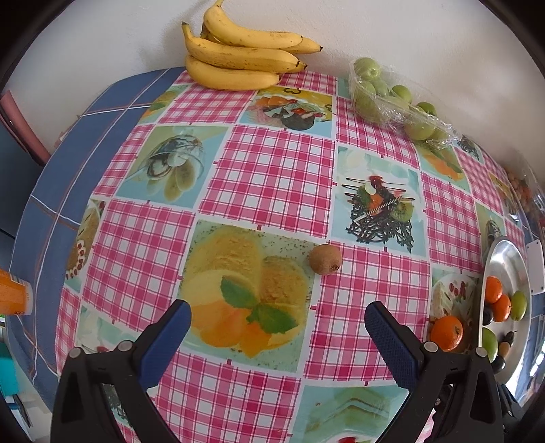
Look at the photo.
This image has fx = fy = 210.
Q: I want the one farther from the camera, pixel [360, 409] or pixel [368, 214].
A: Pixel [368, 214].
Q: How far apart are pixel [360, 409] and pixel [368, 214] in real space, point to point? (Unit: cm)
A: Roughly 19.3 cm.
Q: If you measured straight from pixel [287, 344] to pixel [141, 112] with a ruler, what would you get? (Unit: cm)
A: Roughly 38.5 cm.
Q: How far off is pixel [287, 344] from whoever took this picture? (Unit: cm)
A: Roughly 15.5 cm.
